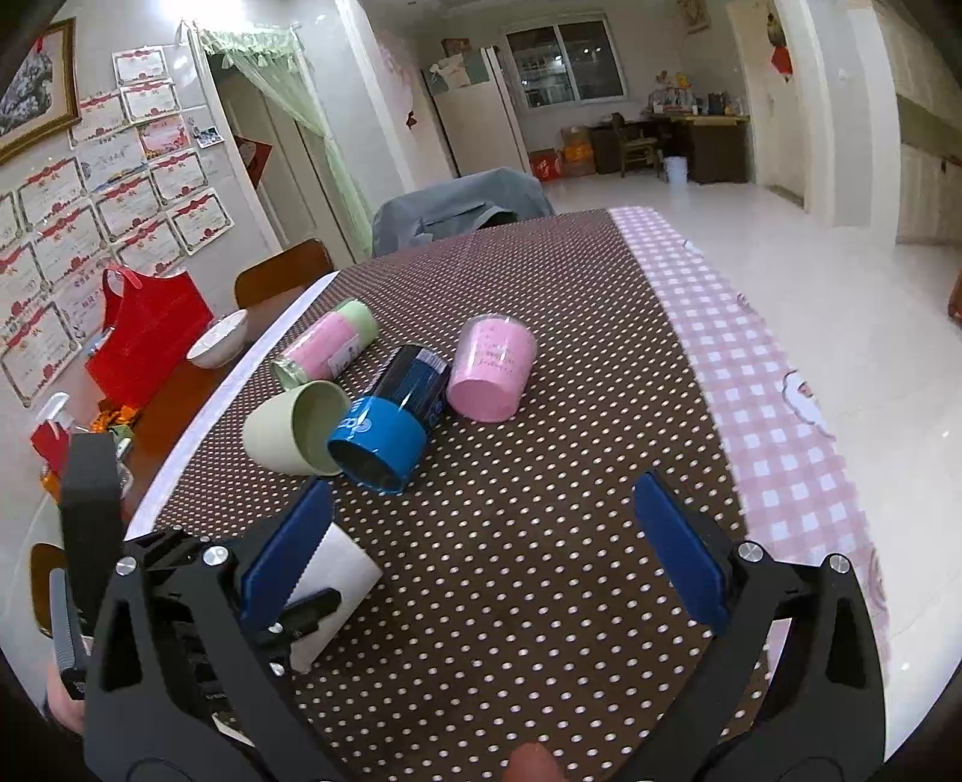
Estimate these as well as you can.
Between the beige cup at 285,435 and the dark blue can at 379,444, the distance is 3.2 in.
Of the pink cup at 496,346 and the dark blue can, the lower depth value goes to the dark blue can.
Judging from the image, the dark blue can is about 4.8 in long.
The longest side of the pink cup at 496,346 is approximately 3.4 in.
